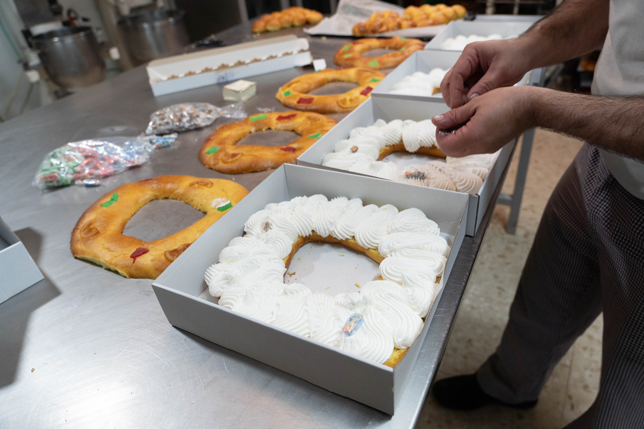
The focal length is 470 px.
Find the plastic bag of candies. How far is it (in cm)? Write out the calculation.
Pixel: (91, 160)
Opposite edges: (35, 175), (154, 144)
Size in the image = sqrt((154 - 35)**2 + (175 - 144)**2) = 123 px
True size ~ 25.3 cm
Distance from the camera = focal length * true size / size in the image = 470 * 25.3 / 123 = 96.7 cm
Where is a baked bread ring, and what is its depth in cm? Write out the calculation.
Pixel: (127, 202)
Opposite edges: (72, 253), (242, 186)
Size in the image = sqrt((242 - 72)**2 + (253 - 186)**2) = 183 px
True size ~ 31.1 cm
Distance from the camera = focal length * true size / size in the image = 470 * 31.1 / 183 = 79.9 cm
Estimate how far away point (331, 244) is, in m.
0.742
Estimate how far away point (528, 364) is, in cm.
88.8
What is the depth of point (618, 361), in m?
0.631
